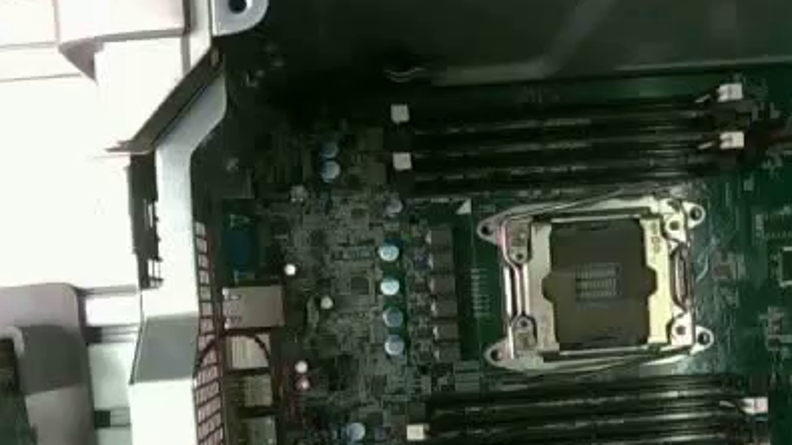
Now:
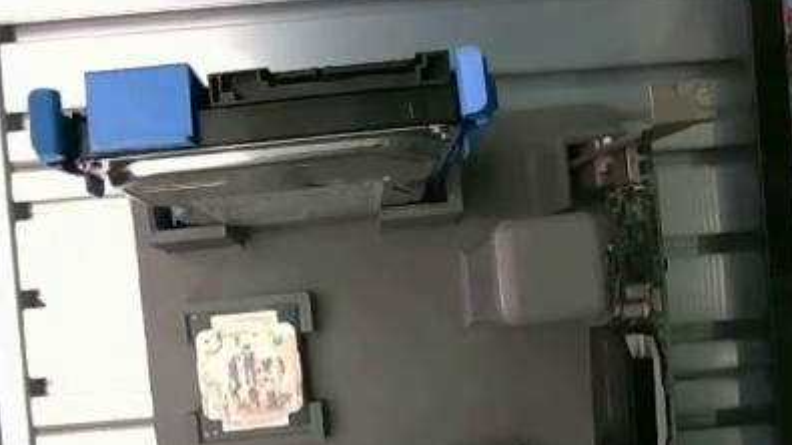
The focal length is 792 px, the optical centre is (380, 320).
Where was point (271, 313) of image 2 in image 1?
out of view
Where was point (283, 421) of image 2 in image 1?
out of view
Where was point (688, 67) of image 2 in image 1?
hidden
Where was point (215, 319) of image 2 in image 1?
out of view
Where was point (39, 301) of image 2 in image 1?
out of view
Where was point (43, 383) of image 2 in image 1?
out of view
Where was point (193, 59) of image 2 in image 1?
out of view
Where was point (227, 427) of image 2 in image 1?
out of view
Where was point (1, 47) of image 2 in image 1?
out of view
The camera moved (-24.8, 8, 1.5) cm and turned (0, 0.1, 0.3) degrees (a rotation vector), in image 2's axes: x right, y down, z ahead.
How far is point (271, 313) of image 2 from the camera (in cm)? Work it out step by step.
Same point in image 1: out of view, so can't triangulate
Estimated depth: about 33.5 cm
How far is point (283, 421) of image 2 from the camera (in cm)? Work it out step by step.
Same point in image 1: out of view, so can't triangulate
Estimated depth: about 33.5 cm
